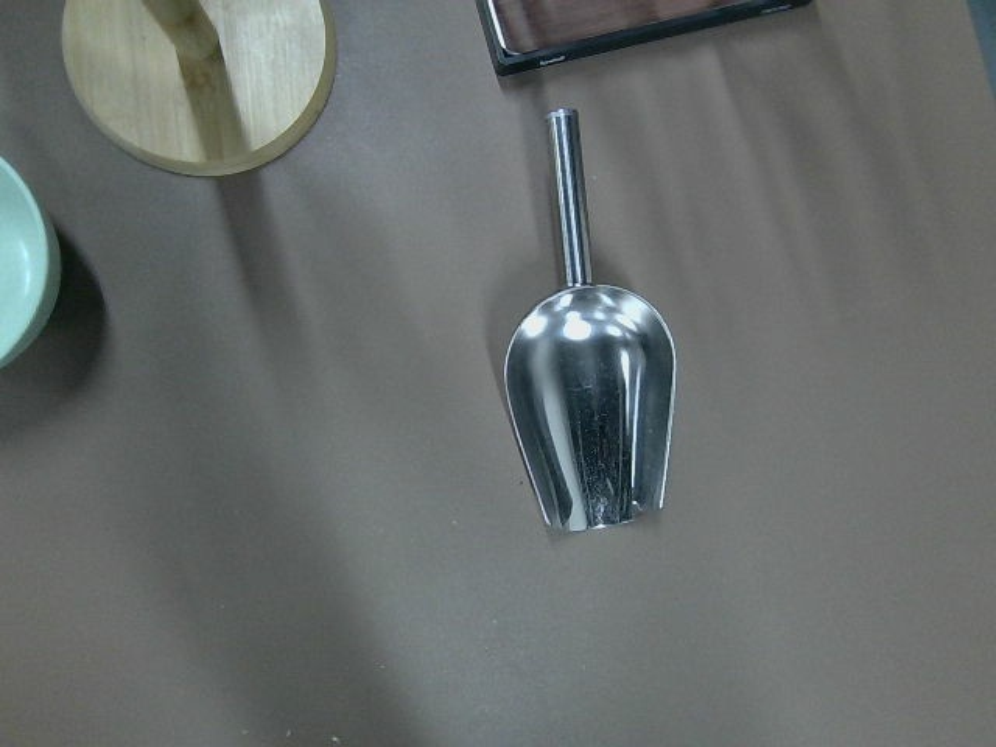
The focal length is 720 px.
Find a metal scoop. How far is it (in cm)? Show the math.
Location: (589, 361)
Endpoints: (525, 319), (662, 319)
Span in the image = 662 - 525 = 137 px
Real span ~ 7.6 cm
Depth = focal length * real span / span in the image = 720 * 7.6 / 137 = 39.9 cm
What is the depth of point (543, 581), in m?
0.431
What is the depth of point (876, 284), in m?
0.458
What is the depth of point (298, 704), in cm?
41.4
